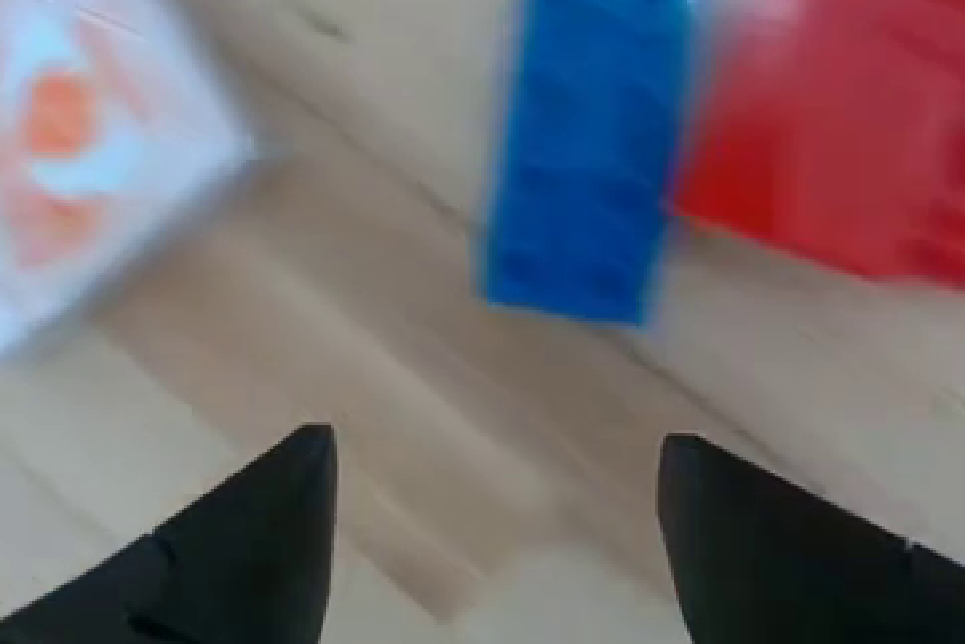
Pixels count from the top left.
[request] In this wrist-cam shot, is the blue brick right of the fingers?
[A] Yes
[B] No
[reply] [A]
[request] Gripper-frame vertical error to the blue brick?
[A] 0.038 m down
[B] 0.038 m up
[reply] [B]
